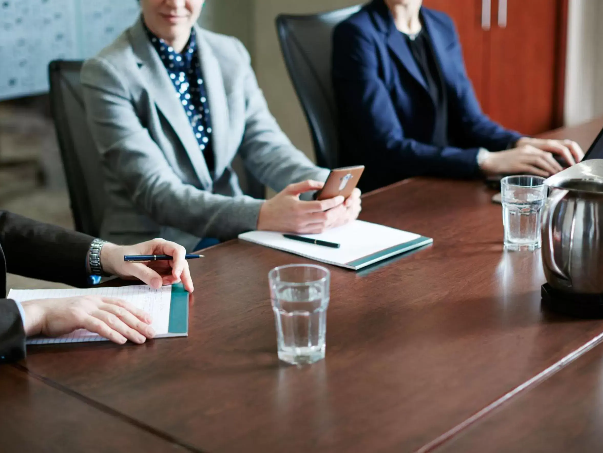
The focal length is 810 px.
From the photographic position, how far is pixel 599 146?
173 cm

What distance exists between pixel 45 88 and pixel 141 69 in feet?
5.16

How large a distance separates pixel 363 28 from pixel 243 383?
60.6 inches

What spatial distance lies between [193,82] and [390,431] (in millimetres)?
1419

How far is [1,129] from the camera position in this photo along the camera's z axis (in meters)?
3.43

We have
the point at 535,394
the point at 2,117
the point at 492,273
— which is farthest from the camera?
the point at 2,117

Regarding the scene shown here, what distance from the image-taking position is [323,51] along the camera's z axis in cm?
240

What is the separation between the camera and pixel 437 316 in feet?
3.95

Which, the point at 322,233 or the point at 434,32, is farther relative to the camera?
the point at 434,32

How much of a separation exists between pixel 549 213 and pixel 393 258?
333 millimetres

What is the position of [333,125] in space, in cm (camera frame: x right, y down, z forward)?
(9, -30, 239)

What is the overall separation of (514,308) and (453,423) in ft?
1.22

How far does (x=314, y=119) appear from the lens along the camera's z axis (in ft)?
7.72

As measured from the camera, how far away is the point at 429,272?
1398 millimetres

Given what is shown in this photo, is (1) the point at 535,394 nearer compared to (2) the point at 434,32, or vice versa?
(1) the point at 535,394

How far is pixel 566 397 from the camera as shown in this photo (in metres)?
0.96

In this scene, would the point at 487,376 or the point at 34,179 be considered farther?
the point at 34,179

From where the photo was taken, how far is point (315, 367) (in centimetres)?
105

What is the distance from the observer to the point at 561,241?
3.93 ft

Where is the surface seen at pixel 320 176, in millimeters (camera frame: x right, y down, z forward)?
(49, -126, 2041)

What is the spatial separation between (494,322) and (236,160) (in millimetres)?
1229

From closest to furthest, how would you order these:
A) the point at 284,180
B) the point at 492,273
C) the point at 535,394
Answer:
1. the point at 535,394
2. the point at 492,273
3. the point at 284,180

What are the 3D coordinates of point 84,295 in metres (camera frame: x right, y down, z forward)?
(-0.33, 0.10, 1.21)
